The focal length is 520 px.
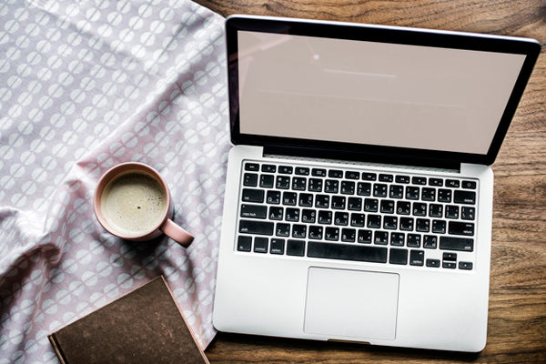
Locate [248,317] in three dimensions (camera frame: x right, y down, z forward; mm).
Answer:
(-33, 182, 699)

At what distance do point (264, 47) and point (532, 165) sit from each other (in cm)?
44

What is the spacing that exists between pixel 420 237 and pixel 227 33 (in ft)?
1.21

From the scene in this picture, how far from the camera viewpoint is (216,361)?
0.72 meters

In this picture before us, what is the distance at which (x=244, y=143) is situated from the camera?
708 millimetres

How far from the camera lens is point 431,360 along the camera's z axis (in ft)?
2.34

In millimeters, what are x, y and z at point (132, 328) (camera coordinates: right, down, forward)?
(-187, 194, 688)

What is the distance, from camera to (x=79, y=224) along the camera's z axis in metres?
0.75

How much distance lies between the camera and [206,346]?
71 cm

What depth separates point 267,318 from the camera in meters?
0.70

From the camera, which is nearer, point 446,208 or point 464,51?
point 464,51

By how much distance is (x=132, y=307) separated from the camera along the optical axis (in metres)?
0.69

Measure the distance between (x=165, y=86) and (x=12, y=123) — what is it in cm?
23

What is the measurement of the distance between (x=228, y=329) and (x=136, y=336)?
123mm

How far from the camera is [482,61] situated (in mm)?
585

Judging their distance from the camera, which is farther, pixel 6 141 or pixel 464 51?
pixel 6 141

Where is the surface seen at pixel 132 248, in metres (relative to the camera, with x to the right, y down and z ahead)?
(-0.20, 0.10, 0.74)

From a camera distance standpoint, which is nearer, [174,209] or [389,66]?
[389,66]

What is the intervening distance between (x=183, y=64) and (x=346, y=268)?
38 centimetres

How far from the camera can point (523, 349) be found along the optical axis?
2.37ft

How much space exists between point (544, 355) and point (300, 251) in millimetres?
373
